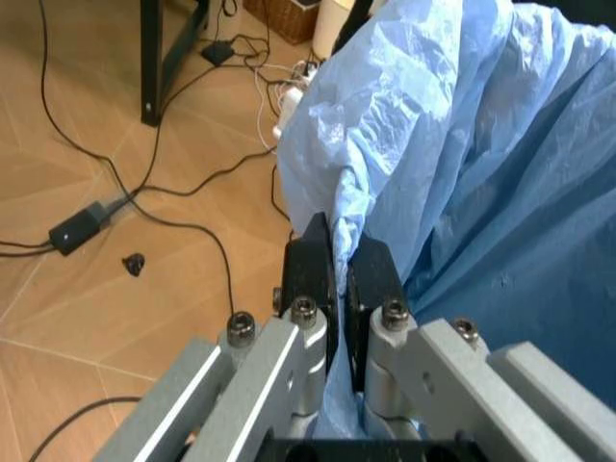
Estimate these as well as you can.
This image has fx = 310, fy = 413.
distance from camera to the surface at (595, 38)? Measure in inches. 5.4 inches
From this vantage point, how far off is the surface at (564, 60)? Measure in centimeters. 13.6 centimeters
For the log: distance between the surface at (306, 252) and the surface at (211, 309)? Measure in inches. 30.3 inches
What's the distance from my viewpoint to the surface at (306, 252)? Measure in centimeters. 10.2 centimeters
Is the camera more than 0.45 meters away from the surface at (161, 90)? yes
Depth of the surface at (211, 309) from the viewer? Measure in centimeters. 81.4 centimeters
